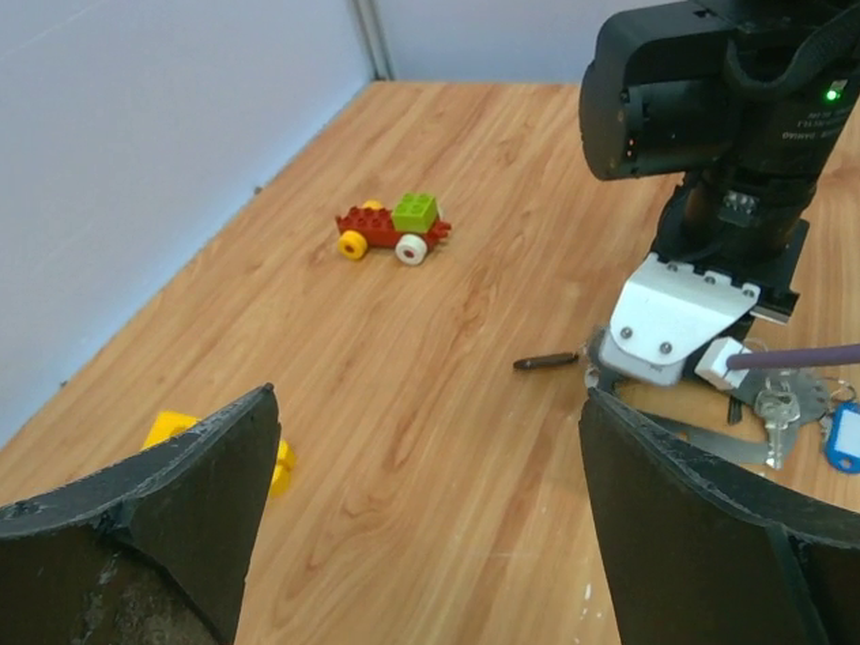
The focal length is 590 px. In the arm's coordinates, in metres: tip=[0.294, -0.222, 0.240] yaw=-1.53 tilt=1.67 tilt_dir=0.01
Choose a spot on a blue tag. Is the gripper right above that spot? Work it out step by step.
Blue tag: pixel (851, 438)
Going straight down, the gripper lands: below the picture
Offset right in the picture: about 0.196 m
Offset up in the picture: about 0.105 m
Picture right, in the arm's axes = (cos(yaw), sin(yaw)) = (cos(-1.53), sin(-1.53)) = (0.041, -0.999)
Picture up, in the arm's axes = (-sin(yaw), cos(yaw)) = (0.999, 0.041)
Move = offset right * picture right + offset up * picture up = 0.196 * (0.041, -0.999) + 0.105 * (0.999, 0.041) = (0.113, -0.191) m
New position = tip + move = (0.294, -0.222) + (0.113, -0.191) = (0.407, -0.413) m
Distance to move = sqrt(0.113^2 + (-0.191)^2) = 0.222 m
Lined up (within 0.02 m)? 0.222 >= 0.02, so no
